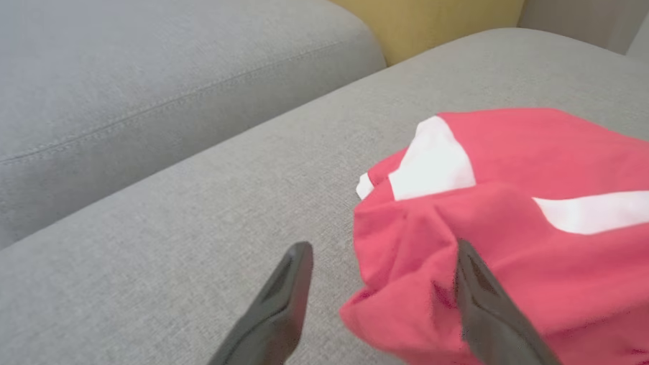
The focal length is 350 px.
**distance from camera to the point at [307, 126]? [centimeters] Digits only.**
30.9

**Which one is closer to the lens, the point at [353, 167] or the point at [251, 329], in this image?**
point at [251, 329]

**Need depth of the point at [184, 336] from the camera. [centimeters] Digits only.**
16.6

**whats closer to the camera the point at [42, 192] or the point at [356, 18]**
point at [42, 192]

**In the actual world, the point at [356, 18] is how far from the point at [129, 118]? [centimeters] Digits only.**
39.3

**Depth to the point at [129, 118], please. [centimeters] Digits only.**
41.1

